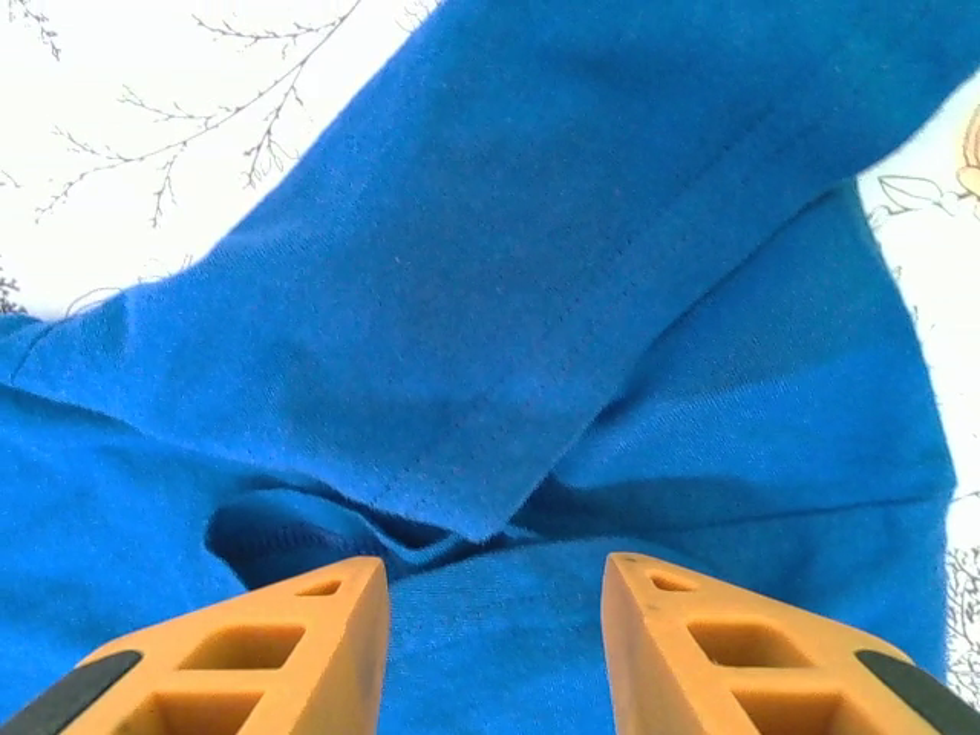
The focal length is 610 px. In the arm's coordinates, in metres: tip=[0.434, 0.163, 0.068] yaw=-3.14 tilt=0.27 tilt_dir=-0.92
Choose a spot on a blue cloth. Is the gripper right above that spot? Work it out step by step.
Blue cloth: at (562, 310)
Going straight down, the gripper lands at: (515, 511)
Gap right in the image ≈ 0.008 m
Gap up in the image ≈ 0.038 m
Image right, in the arm's axes = (cos(yaw), sin(yaw)) = (cos(-3.14), sin(-3.14)) = (-1.000, -0.002)
Image up, in the arm's axes = (-sin(yaw), cos(yaw)) = (0.002, -1.000)
Move = gap right × image right + gap up × image up = 0.008 × (-1.000, -0.002) + 0.038 × (0.002, -1.000) = (-0.008, -0.038) m
Target = tip + move = (0.434, 0.163) + (-0.008, -0.038) = (0.426, 0.125) m
Distance to move = √((-0.008)² + (-0.038)²) = 0.039 m
Lined up (within 0.02 m)? 0.039 ≥ 0.02, so no
